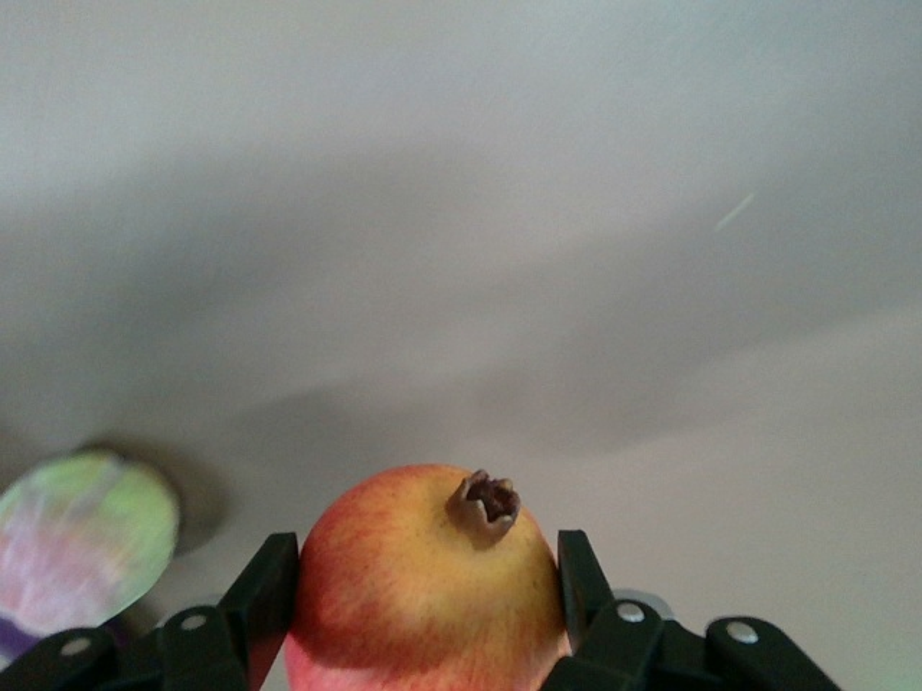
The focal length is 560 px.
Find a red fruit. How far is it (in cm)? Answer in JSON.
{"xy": [430, 590], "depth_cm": 12.0}
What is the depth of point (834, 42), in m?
0.212
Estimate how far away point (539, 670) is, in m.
0.124
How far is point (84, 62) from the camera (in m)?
0.209
